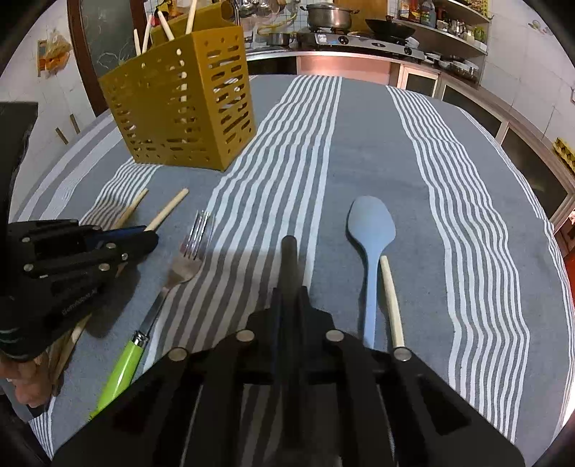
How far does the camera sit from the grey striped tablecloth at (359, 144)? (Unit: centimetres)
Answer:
20.6
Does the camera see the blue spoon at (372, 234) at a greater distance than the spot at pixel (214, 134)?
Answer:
no
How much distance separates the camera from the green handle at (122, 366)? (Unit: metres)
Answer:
0.088
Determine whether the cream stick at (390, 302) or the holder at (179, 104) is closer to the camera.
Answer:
cream stick
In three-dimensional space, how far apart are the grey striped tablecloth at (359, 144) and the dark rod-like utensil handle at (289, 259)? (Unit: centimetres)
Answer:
15.0
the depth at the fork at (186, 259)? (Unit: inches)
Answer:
5.5
